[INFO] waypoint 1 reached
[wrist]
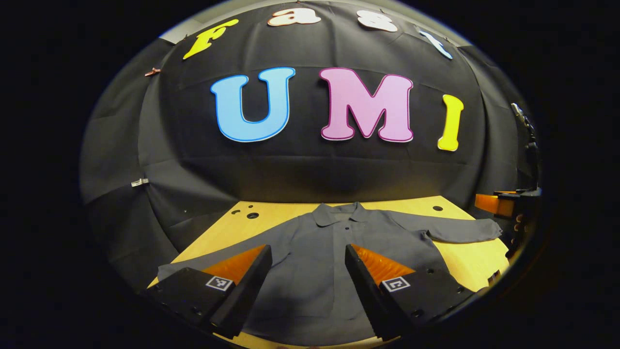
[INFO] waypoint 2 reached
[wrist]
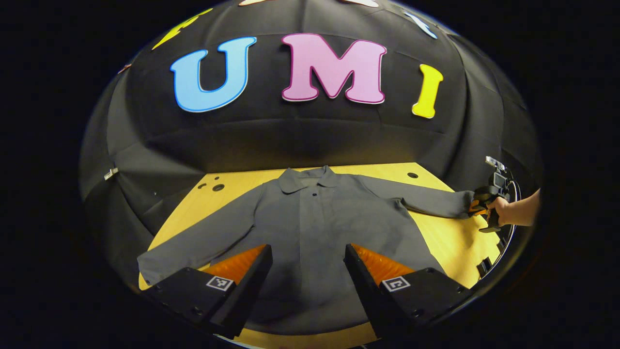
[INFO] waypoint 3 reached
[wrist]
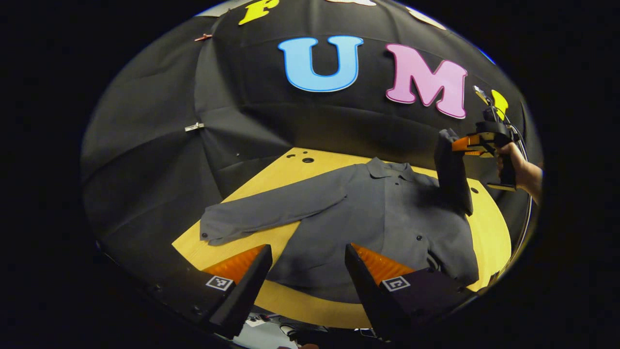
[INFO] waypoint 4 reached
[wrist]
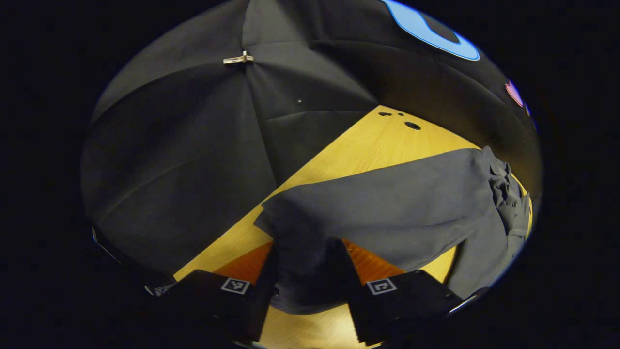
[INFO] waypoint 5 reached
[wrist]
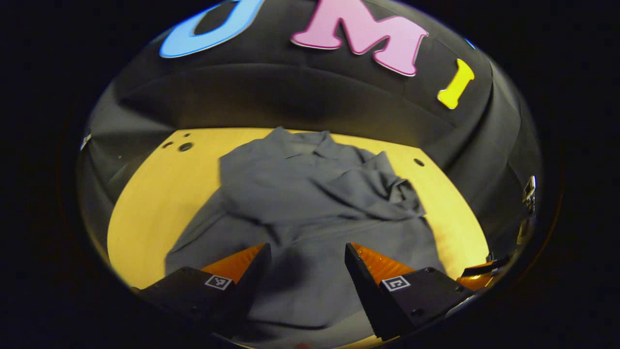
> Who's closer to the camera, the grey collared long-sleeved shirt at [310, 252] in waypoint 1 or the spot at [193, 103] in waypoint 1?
The grey collared long-sleeved shirt at [310, 252] in waypoint 1 is the nearer one.
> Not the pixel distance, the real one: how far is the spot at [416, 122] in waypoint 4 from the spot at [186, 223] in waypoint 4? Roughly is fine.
The distance is about 34 inches.
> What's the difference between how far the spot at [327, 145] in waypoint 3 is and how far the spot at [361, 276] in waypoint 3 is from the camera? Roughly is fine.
I'd say 25 inches.
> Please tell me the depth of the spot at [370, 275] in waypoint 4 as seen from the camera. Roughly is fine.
Roughly 3 inches.
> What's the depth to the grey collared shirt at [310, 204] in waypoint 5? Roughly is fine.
10 inches.
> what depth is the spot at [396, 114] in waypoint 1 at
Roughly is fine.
18 inches.
